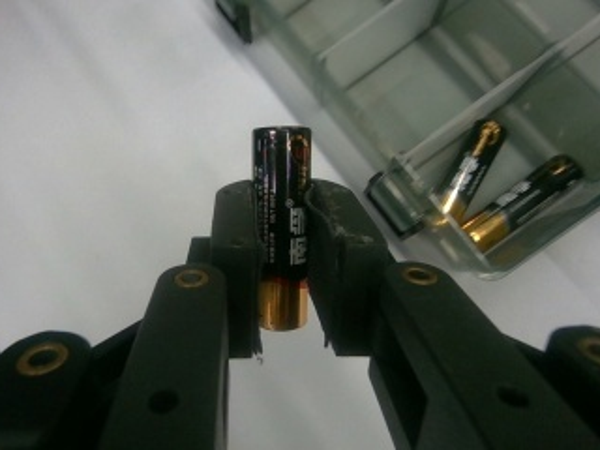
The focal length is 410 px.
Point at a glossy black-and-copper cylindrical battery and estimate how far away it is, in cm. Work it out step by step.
Location: (282, 143)
Edges: (281, 128), (281, 329)
Apparent size = 329 - 128 = 201 px
Real size: about 4.3 cm
Depth = focal length * real size / apparent size = 410 * 4.3 / 201 = 8.8 cm
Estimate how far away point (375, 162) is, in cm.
17.4
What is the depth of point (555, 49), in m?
0.137
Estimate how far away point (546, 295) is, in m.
0.163
